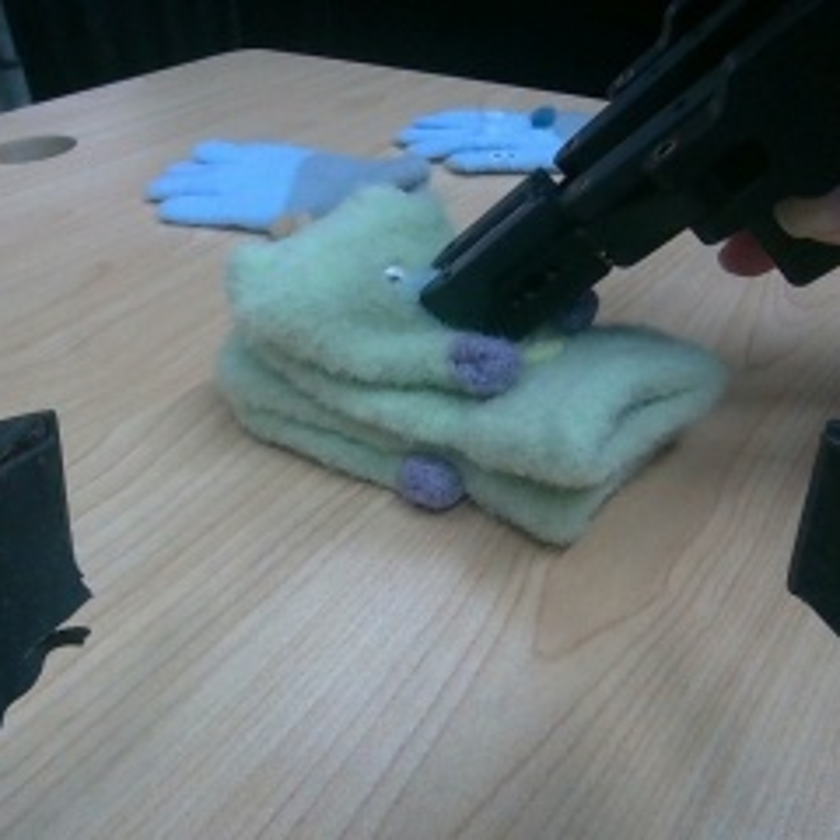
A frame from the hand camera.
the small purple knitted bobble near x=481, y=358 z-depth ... 166 millimetres.
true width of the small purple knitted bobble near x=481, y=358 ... 15 millimetres.
